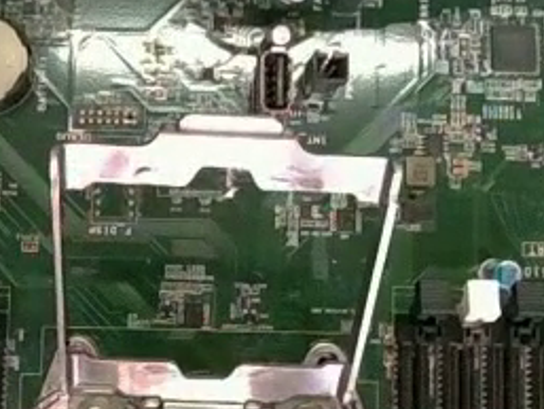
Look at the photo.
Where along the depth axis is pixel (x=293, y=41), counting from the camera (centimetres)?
19.9 centimetres from the camera.
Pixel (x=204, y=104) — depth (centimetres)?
Roughly 19.5 centimetres from the viewpoint.
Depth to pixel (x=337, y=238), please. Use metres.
Looks like 0.195 metres.
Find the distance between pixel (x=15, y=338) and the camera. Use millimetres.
It's roughly 181 millimetres from the lens.
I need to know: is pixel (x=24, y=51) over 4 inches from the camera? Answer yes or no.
Yes.
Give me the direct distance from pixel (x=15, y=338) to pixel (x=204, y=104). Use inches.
Roughly 2.7 inches.
